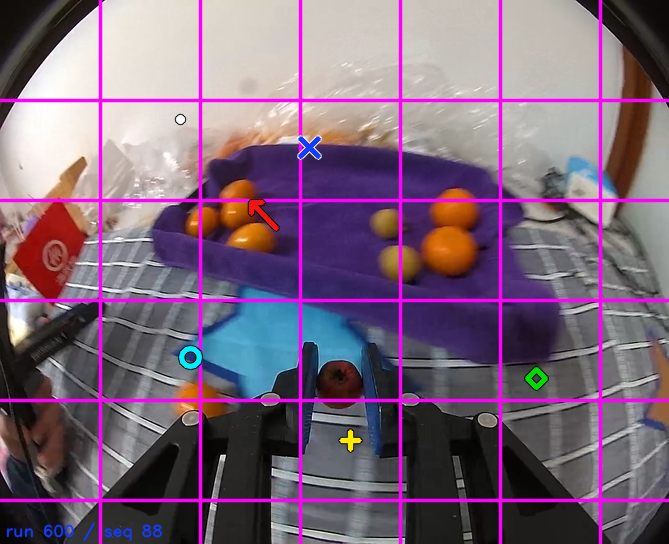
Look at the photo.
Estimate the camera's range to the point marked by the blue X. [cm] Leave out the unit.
30.5

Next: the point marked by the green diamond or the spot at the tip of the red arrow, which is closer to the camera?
point marked by the green diamond

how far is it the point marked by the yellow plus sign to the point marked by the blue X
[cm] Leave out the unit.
32.7

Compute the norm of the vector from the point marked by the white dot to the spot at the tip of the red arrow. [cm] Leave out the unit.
43.3

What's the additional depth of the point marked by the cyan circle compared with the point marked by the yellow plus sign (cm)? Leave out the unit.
3.6

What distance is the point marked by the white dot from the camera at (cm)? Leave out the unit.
40.8

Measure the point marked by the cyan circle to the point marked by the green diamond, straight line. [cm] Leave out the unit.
24.9

